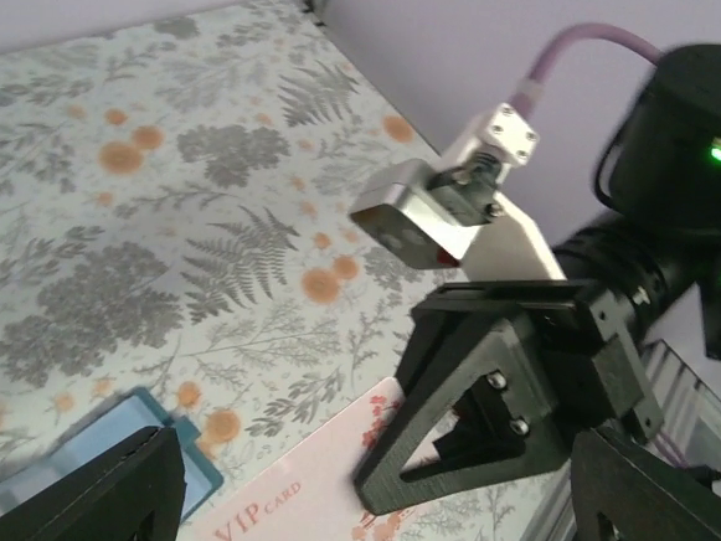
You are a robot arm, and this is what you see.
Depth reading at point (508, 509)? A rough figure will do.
532 mm
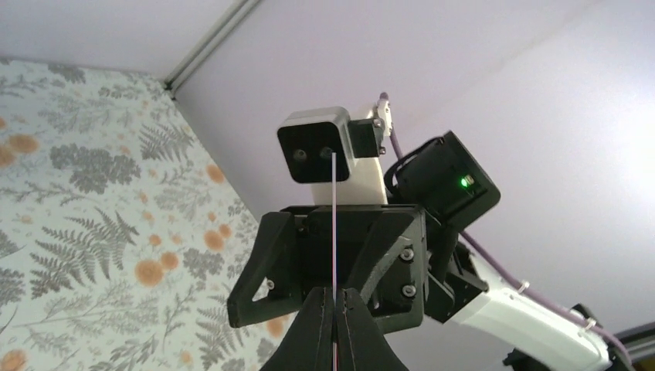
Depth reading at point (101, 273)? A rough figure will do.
435 mm
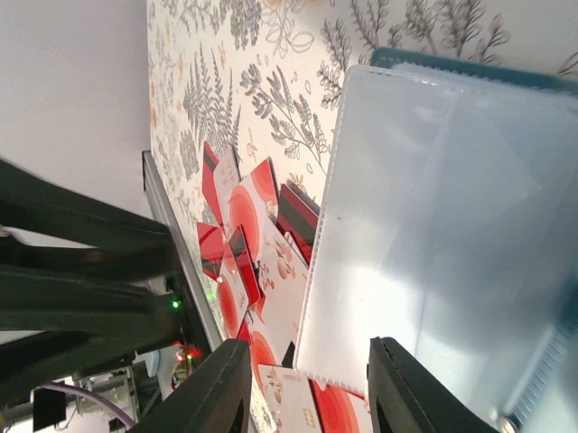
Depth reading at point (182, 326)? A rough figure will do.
455 mm
